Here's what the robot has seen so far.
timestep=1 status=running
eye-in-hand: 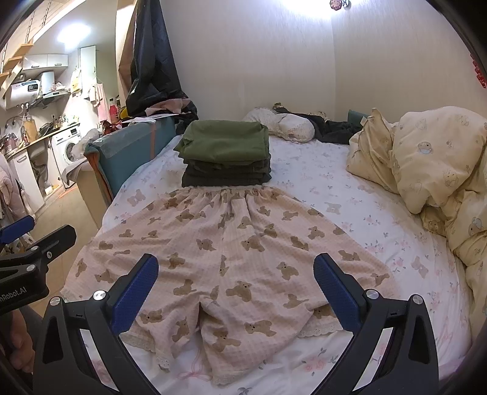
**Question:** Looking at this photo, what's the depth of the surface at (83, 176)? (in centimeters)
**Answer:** 66.1 centimetres.

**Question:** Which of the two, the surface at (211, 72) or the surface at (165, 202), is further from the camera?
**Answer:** The surface at (211, 72).

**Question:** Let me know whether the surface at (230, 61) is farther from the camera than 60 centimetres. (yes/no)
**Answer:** Yes.

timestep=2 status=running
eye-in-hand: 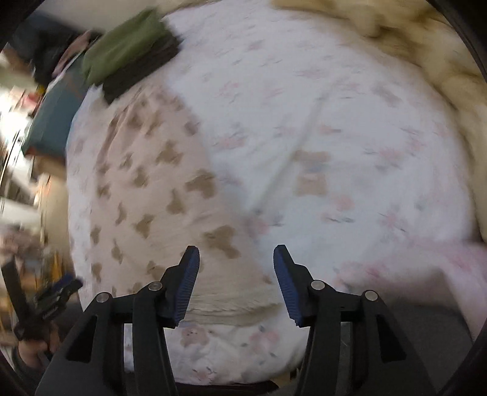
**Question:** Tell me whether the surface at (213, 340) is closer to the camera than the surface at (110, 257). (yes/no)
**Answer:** Yes.

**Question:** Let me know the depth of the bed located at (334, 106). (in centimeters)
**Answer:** 24.3 centimetres.

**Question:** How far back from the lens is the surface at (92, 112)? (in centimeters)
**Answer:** 48.1 centimetres.

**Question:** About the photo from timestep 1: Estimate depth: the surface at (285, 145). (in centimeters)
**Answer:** 98.6 centimetres.

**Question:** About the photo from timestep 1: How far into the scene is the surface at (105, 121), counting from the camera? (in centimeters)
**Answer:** 69.6 centimetres.

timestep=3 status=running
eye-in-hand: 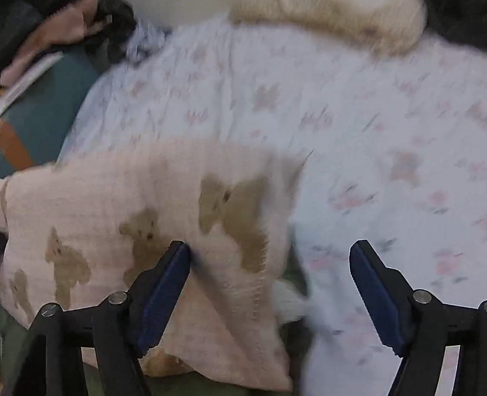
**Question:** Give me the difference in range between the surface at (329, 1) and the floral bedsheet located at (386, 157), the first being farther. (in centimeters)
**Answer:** 15.7 centimetres.

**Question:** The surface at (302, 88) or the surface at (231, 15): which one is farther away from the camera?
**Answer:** The surface at (231, 15).

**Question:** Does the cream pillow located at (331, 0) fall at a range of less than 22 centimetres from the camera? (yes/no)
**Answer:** No.

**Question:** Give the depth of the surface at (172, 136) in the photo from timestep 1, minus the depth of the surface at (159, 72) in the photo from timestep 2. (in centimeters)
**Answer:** 74.1 centimetres.

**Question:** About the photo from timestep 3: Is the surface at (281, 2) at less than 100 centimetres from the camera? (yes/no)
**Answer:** Yes.

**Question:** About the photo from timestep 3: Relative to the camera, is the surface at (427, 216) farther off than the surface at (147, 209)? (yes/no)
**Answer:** Yes.

